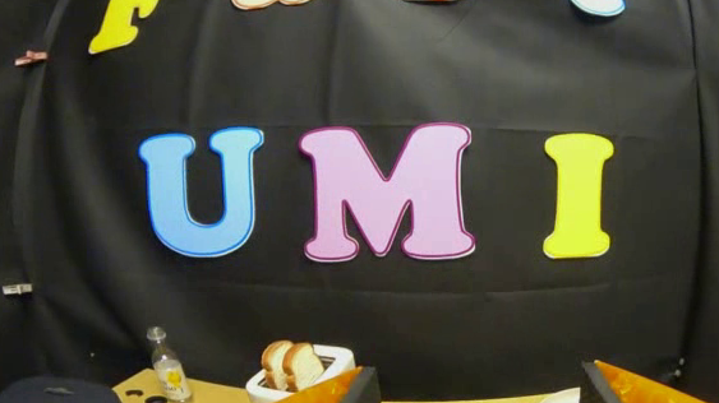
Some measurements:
<question>What depth does the camera see pixel (208, 110) at in m?</question>
<answer>0.846 m</answer>
<question>Report the depth value at pixel (436, 301). Give it in m.</question>
<answer>0.822 m</answer>
<question>Checking: how far is pixel (327, 263) from my camera right now in m?</question>
<answer>0.837 m</answer>
<question>If I'm looking through this camera, how far away is pixel (381, 31) in m?</question>
<answer>0.804 m</answer>
<question>Along the viewing direction, how far away is pixel (291, 32) in m?</question>
<answer>0.825 m</answer>
